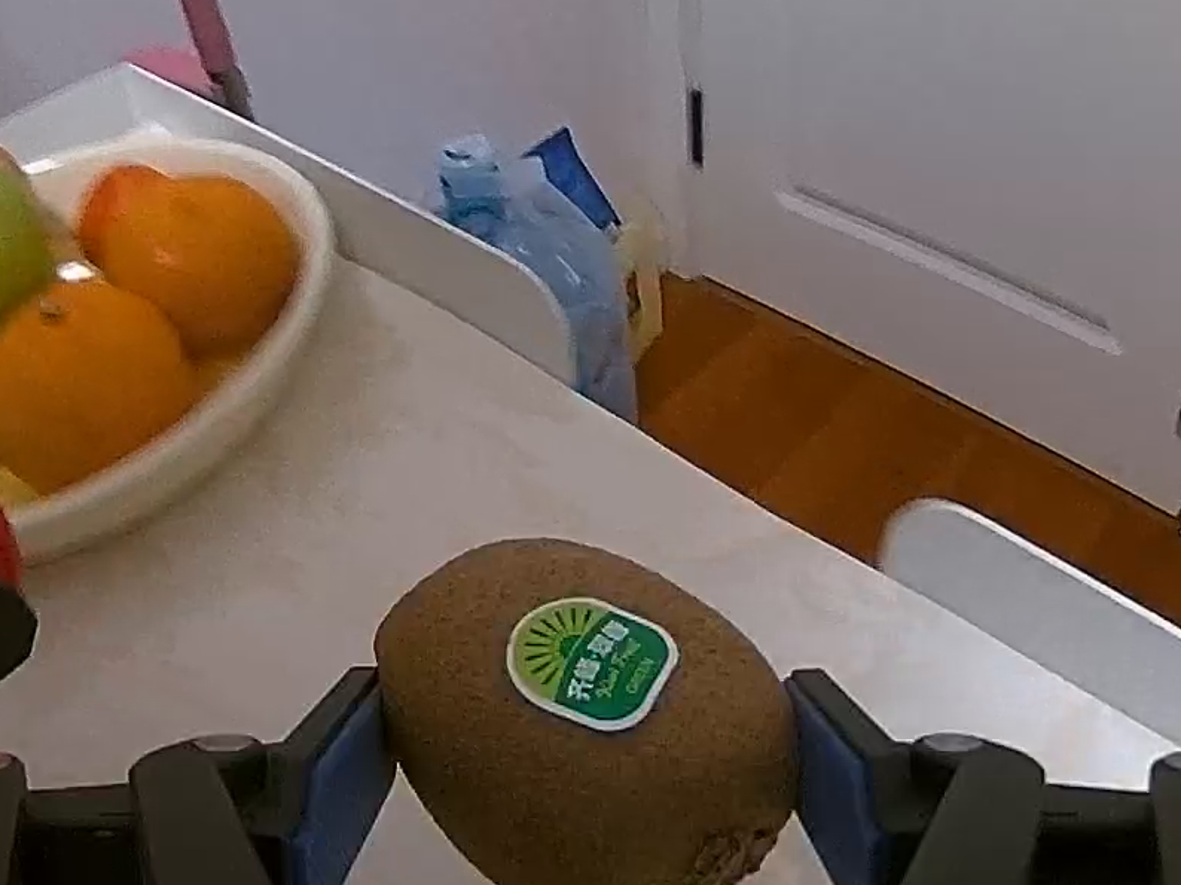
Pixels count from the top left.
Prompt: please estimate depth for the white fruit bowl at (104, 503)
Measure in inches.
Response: 10.0 in

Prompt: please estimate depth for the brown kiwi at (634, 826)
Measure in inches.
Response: 4.4 in

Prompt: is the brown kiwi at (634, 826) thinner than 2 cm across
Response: No

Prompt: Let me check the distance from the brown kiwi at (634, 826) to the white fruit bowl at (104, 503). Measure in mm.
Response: 189 mm

